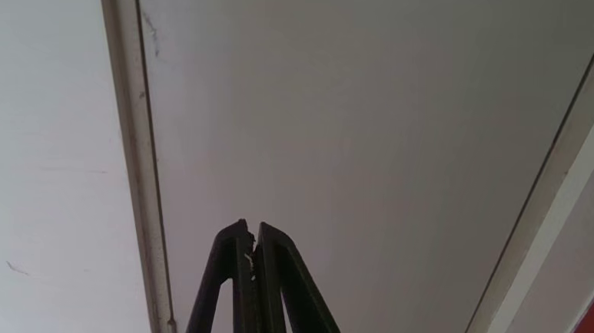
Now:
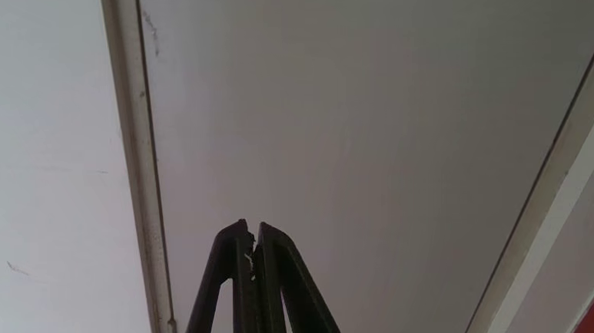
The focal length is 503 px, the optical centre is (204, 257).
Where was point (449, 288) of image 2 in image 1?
[448, 289]
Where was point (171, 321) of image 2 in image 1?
[171, 321]
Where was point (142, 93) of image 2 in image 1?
[141, 94]
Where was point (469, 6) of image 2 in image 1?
[469, 6]
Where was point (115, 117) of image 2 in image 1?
[115, 118]
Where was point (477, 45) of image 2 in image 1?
[477, 45]
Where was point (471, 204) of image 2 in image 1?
[471, 204]
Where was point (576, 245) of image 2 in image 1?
[576, 246]
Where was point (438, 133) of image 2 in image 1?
[438, 134]
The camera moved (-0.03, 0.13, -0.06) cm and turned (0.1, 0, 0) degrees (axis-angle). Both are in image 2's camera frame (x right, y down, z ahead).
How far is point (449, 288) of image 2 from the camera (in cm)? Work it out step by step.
Match in image 1: (448, 289)
Lens distortion: small
Corrected for the turn = (448, 289) rotated by (-0.1, 0, 0) degrees = (448, 290)
Disparity in y = 290 - 288 = 2 px, too small to triangulate
Estimated depth ~ 78.3 cm
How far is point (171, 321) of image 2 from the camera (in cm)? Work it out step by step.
Match in image 1: (171, 321)
Lens distortion: small
Corrected for the turn = (171, 321) rotated by (-0.1, 0, 0) degrees = (171, 322)
Disparity in y = 322 - 321 = 1 px, too small to triangulate
Estimated depth ~ 94.2 cm
